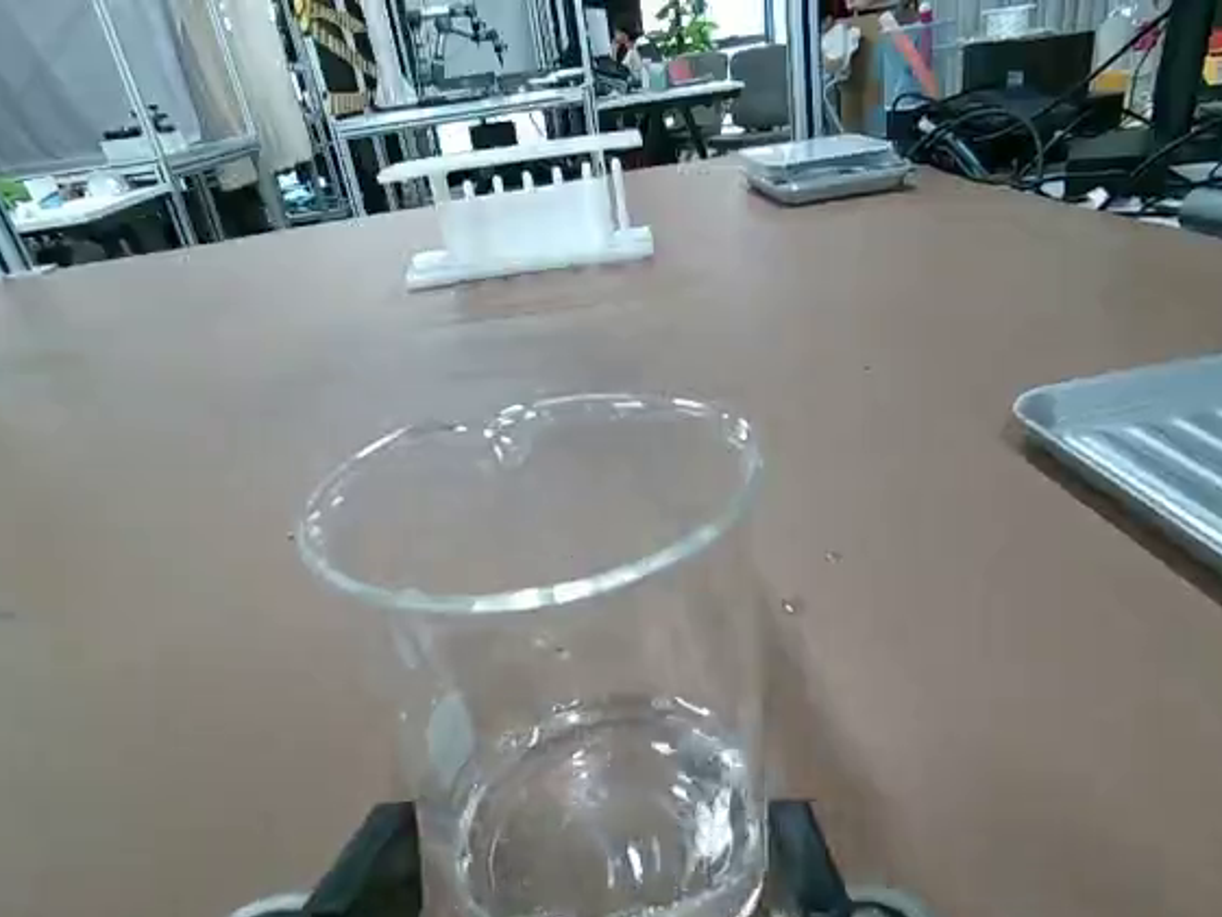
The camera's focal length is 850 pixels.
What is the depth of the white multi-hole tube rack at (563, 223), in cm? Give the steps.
True size ~ 10.1 cm
Edges: (507, 147), (524, 270)
Size in pixels = sqrt((524 - 507)**2 + (270 - 147)**2) = 124 px
Distance = focal length * true size / size in pixels = 850 * 10.1 / 124 = 69.2 cm
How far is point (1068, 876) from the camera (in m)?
0.17
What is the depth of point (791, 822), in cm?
13.3
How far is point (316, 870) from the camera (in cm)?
19.8
